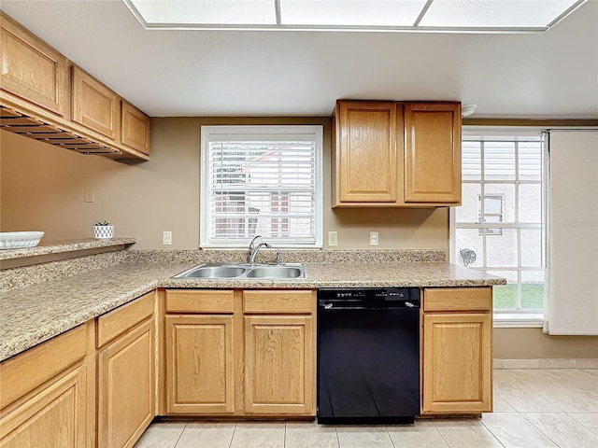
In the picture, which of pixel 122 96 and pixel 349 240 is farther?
pixel 349 240

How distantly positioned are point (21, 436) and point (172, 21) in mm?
1584

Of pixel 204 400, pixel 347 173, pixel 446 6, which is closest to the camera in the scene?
pixel 446 6

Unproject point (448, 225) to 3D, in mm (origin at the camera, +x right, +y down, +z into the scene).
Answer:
(1236, 12, 2805)

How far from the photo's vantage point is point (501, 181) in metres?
2.90

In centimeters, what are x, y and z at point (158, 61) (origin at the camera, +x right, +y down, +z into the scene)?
(-75, -87, 180)

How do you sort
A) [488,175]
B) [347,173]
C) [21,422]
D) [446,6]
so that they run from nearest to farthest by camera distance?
[21,422], [446,6], [347,173], [488,175]

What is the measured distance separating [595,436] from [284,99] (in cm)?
277

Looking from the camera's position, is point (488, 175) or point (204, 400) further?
point (488, 175)

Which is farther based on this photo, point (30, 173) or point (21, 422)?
point (30, 173)

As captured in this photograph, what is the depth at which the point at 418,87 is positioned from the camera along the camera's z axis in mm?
2174

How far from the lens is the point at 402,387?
2.00m

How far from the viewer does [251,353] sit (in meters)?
1.98

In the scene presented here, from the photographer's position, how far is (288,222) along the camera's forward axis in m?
2.81

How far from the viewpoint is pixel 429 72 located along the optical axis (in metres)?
1.96

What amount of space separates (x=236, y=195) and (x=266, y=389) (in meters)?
1.50

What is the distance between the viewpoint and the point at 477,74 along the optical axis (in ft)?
6.50

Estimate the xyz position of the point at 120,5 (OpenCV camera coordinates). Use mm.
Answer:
(-711, -871, 1353)

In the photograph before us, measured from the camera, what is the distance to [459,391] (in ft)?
6.59

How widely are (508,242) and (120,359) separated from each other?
3.00 metres

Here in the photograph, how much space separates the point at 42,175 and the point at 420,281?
2.95 m

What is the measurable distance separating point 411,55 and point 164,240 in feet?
7.18

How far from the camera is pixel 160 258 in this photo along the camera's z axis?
107 inches
